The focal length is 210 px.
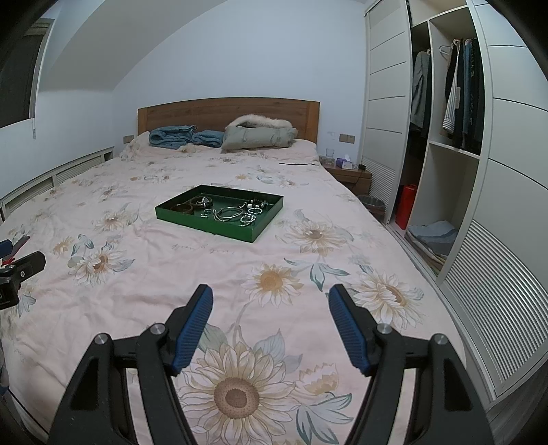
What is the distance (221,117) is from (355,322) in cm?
207.8

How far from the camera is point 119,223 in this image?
47.7cm

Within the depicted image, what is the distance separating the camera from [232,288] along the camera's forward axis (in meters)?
0.323

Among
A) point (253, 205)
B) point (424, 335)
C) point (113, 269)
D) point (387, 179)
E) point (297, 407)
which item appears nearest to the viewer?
point (297, 407)

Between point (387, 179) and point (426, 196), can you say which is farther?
point (387, 179)

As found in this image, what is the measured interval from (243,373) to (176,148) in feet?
5.701

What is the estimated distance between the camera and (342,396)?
0.565 ft

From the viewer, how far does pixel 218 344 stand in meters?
0.233

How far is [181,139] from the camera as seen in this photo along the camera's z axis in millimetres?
1530

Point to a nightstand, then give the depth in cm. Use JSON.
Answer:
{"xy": [349, 174], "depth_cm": 167.4}

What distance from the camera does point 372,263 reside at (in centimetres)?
38.6

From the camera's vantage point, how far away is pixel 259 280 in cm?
34.0

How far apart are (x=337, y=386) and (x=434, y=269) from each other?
46.26 inches

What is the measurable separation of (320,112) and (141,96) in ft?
6.264

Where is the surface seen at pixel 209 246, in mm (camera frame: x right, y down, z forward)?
(-130, 33, 426)

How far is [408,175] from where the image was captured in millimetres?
1307

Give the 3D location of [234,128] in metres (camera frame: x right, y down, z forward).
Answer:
(-0.282, -0.789, 1.472)

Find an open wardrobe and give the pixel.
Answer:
(445, 137)
